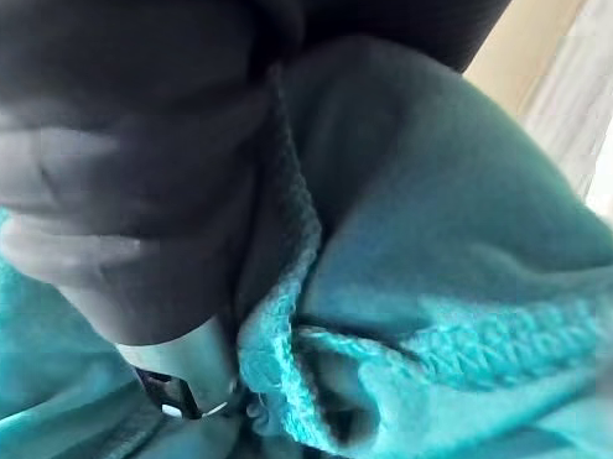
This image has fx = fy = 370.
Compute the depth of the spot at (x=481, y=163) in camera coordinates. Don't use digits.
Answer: seven centimetres
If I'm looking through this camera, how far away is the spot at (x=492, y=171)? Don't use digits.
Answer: seven centimetres
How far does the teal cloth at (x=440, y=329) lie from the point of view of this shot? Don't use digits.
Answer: six centimetres
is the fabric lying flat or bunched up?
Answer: bunched up and folded
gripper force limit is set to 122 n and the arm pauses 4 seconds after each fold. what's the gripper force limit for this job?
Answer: the gripper force limit is 122 n.
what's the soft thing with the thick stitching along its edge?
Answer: it's a teal piece of cloth, maybe a garment or blanket.
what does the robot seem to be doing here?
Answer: it seems to be handling or gripping a piece of fabric.
